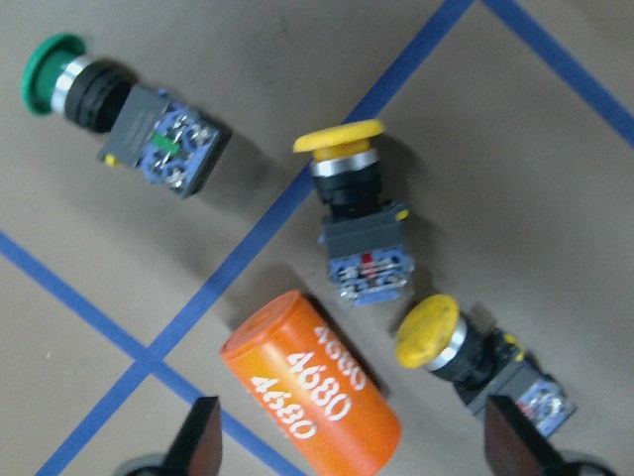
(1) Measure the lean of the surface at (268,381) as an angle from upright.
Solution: ~80 deg.
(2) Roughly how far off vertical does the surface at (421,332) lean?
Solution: ~9 deg.
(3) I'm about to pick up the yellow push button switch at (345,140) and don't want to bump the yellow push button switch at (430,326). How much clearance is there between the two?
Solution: ~73 millimeters.
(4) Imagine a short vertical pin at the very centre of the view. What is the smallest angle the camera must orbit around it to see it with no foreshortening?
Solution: ~79 deg.
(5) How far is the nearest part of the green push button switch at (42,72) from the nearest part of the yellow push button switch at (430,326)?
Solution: ~178 millimeters.
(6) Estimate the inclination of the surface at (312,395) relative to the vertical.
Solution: ~77 deg.
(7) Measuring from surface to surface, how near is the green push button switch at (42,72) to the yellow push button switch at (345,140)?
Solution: ~94 millimeters.
